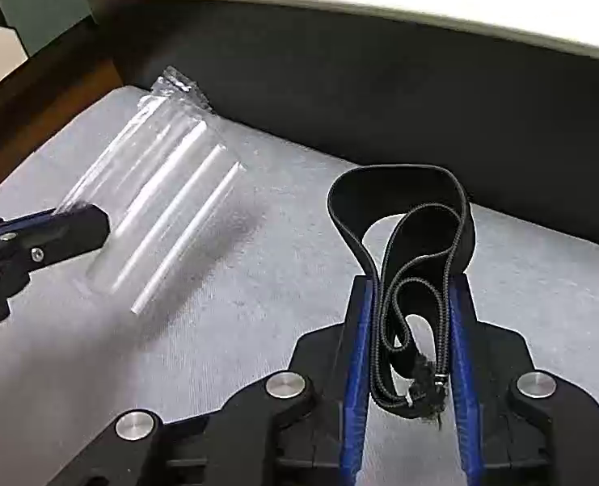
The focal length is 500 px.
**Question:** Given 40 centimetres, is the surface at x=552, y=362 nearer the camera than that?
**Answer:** yes

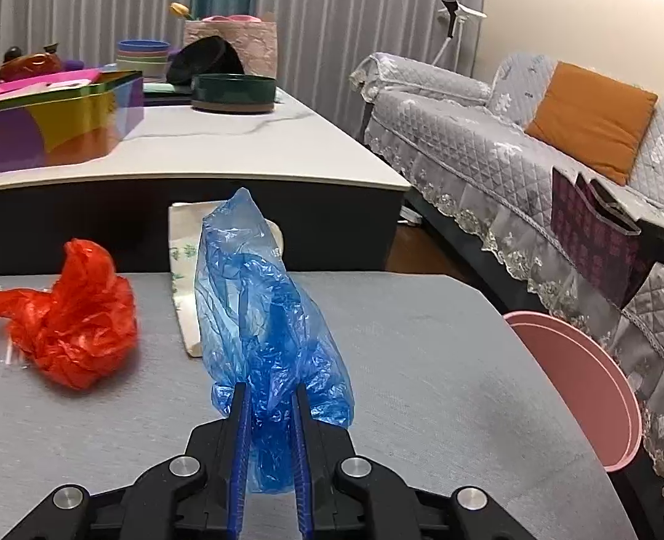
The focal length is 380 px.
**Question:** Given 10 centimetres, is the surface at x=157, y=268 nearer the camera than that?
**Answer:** no

